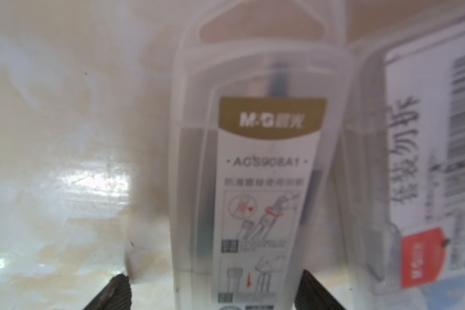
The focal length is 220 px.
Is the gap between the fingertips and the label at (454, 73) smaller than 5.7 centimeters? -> No
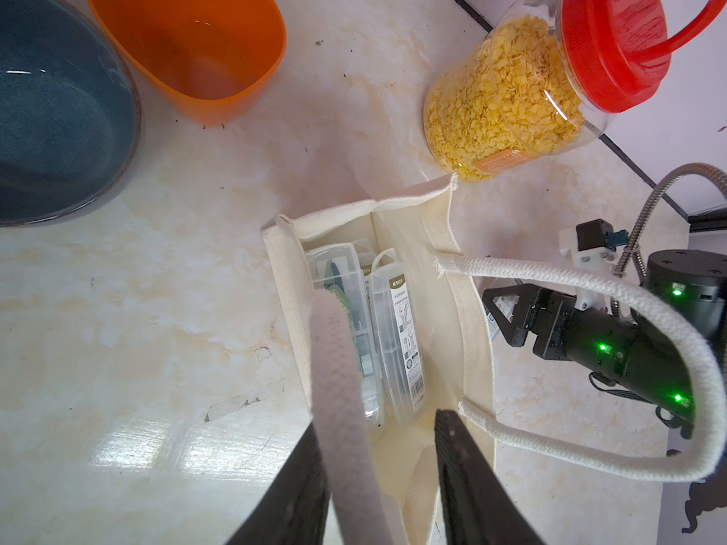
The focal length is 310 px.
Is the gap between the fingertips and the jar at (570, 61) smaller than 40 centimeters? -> Yes
